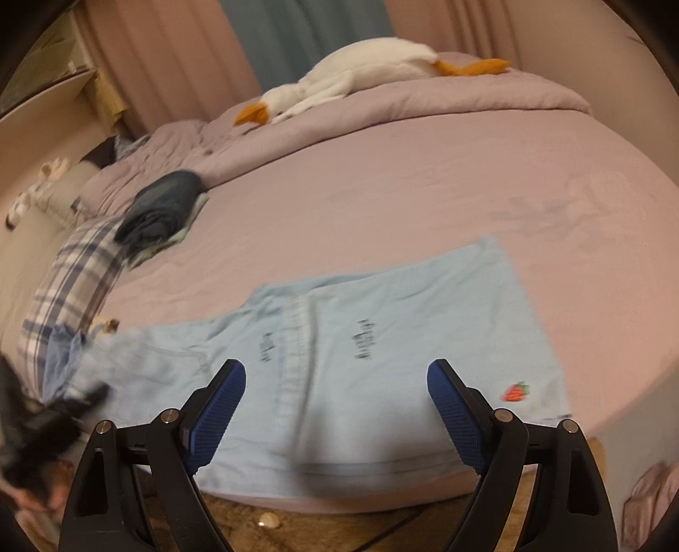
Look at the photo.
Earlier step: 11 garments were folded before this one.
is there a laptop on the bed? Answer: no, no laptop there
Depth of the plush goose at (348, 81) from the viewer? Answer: The plush goose at (348, 81) appears at a camera distance of 0.559 m.
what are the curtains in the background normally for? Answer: covering a window
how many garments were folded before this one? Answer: 11 garments were folded before this one.
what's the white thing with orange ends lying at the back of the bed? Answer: a plush bird toy
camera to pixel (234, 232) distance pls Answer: From the lens, pixel (234, 232) is about 0.404 m away.
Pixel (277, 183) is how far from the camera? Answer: The camera is separated from pixel (277, 183) by 0.472 m.
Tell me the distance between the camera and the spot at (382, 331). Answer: The camera is separated from the spot at (382, 331) by 0.208 m.
